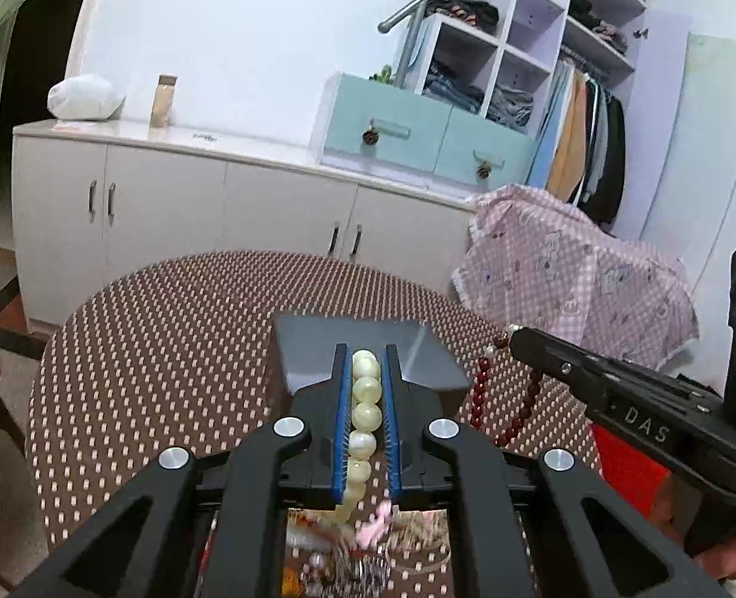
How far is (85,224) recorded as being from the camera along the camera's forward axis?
0.87m

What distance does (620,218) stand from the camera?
1279mm

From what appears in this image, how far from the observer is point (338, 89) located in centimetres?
95.9

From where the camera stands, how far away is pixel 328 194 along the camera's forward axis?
1.02m

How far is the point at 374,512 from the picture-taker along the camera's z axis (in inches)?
8.76

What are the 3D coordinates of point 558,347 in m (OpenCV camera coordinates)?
(0.092, 0.025, 0.165)

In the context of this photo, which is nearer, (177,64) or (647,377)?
(647,377)

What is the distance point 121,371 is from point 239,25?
4.470 ft

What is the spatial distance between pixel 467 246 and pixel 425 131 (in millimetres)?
398

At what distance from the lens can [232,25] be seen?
104.7 centimetres

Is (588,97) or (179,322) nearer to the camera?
(179,322)

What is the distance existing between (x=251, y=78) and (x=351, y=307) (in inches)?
45.64

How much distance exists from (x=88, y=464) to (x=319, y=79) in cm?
141.2

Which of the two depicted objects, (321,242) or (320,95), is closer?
(321,242)

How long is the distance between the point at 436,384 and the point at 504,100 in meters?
1.24

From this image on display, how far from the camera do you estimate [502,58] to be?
1083 millimetres

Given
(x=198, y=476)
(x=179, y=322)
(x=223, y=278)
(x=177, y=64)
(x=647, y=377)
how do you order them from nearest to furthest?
(x=198, y=476) < (x=647, y=377) < (x=179, y=322) < (x=223, y=278) < (x=177, y=64)

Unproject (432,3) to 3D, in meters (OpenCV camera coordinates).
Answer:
(0.217, -0.963, 0.937)

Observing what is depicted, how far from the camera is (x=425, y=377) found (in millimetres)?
267

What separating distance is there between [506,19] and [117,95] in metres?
1.45

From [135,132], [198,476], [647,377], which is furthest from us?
[135,132]

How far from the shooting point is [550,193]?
117.5 cm

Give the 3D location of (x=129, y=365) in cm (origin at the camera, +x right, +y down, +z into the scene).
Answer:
(-20.0, 6.1, 26.6)
